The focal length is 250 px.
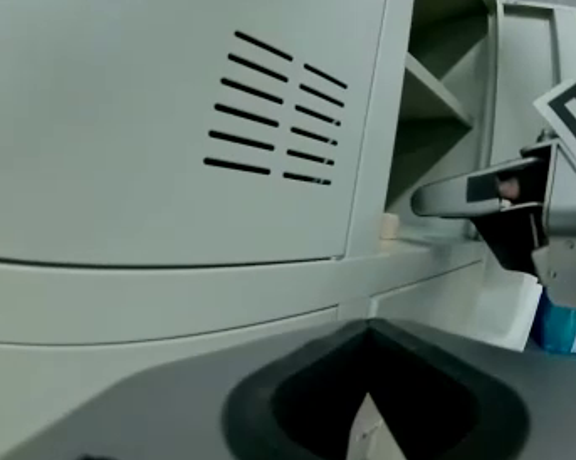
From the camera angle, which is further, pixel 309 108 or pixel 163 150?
pixel 309 108

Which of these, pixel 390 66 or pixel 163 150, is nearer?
pixel 163 150

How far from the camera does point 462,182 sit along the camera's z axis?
0.150 m

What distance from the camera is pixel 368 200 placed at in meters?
0.152

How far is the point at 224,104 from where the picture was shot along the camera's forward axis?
0.099 metres

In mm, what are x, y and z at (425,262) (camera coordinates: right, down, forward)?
(122, 33, 206)

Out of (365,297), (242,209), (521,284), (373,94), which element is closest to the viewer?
(242,209)

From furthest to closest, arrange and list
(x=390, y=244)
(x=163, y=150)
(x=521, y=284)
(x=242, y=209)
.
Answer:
(x=521, y=284)
(x=390, y=244)
(x=242, y=209)
(x=163, y=150)

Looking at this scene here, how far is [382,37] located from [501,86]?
1.018 feet

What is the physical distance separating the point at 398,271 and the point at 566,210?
0.411ft

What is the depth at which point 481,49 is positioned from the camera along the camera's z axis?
29.0 centimetres

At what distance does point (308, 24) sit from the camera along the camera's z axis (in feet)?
0.342

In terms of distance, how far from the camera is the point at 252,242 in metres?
0.119

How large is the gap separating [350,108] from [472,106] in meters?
0.361

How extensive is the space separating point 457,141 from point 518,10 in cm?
26.5

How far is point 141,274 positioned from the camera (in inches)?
3.83

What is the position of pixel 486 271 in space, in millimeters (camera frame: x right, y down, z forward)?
(315, 78, 330)

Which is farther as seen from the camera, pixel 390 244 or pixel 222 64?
pixel 390 244

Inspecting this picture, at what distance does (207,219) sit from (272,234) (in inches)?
1.23

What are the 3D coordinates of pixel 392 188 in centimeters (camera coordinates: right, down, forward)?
(21.2, -8.4, 48.6)

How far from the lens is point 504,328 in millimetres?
318

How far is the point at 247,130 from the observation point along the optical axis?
0.106 meters

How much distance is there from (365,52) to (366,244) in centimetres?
12.2
